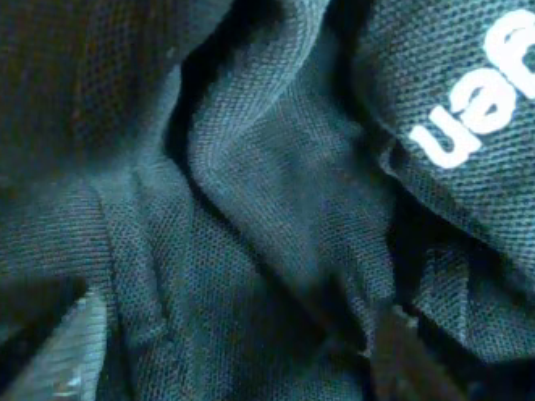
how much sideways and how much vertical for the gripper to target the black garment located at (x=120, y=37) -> 1.7 cm to the left / 5.0 cm up
